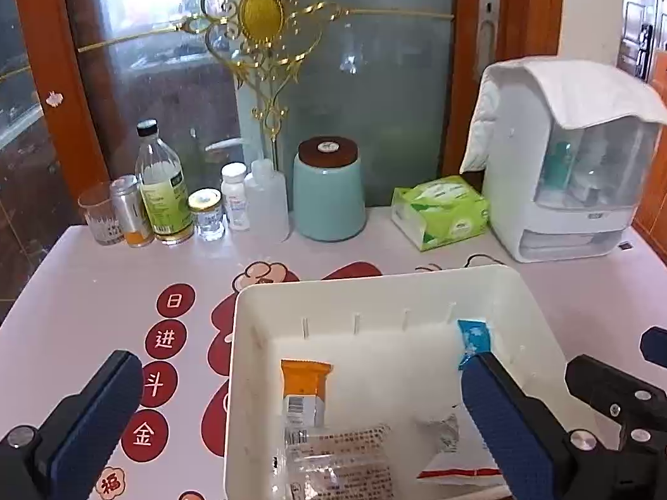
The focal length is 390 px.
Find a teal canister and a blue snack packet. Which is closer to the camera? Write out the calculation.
Teal canister: pixel (329, 187), depth: about 53.9 cm
Blue snack packet: pixel (473, 338), depth: about 41.2 cm
Depths: 41.2 < 53.9
Closer: blue snack packet
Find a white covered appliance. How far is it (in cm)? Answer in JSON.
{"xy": [567, 165], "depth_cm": 44.0}
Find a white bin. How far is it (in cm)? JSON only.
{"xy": [367, 284], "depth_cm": 40.9}
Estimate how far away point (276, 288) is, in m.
0.408
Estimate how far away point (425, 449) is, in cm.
32.3
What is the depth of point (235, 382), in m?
0.325
